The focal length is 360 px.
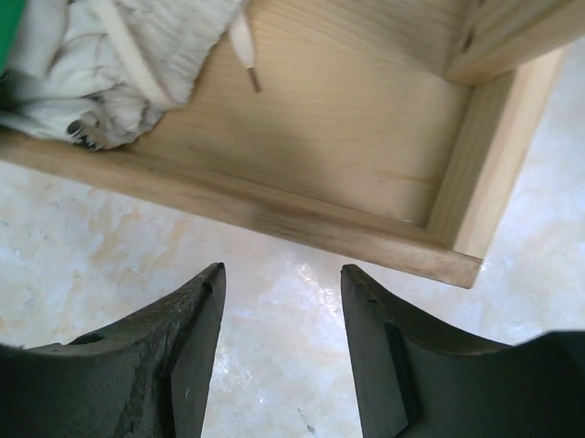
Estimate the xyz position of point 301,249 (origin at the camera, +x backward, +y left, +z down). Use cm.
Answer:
(-22.1, -0.5, 1.7)

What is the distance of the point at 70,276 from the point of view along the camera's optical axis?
0.24 metres

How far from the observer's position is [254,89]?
0.676ft

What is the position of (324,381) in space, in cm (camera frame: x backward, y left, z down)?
(-23.6, -2.1, 10.6)

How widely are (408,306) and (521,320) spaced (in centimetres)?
16.2

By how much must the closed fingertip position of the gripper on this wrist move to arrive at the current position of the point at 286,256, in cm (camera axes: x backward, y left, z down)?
(-7.4, 0.0, 0.1)

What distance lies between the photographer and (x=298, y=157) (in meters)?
0.21

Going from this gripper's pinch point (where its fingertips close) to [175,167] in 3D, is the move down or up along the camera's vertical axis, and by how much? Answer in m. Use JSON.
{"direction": "up", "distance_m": 0.050}

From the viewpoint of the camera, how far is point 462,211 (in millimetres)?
160

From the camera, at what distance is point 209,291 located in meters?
0.12

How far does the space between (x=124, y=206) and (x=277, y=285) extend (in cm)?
10.9

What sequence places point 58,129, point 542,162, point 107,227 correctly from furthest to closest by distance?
point 107,227 > point 542,162 > point 58,129

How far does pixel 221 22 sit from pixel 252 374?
0.21 m

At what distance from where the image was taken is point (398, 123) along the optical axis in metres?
0.20

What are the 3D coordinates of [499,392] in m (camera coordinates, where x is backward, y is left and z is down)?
(-0.046, -0.027, 0.022)

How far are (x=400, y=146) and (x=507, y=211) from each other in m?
0.07

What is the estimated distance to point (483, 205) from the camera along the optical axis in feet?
0.50

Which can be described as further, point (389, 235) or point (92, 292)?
point (92, 292)

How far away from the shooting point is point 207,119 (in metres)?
0.21

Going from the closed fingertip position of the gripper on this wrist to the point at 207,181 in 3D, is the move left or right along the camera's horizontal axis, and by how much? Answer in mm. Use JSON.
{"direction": "left", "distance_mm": 39}

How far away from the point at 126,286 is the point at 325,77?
0.603 ft

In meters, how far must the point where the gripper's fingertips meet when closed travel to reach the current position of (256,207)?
0.04

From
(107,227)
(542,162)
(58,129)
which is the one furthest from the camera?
(107,227)

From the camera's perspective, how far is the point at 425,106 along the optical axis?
199mm

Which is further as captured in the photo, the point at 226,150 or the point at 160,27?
the point at 226,150

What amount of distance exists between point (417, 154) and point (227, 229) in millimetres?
121

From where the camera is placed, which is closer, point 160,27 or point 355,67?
point 160,27
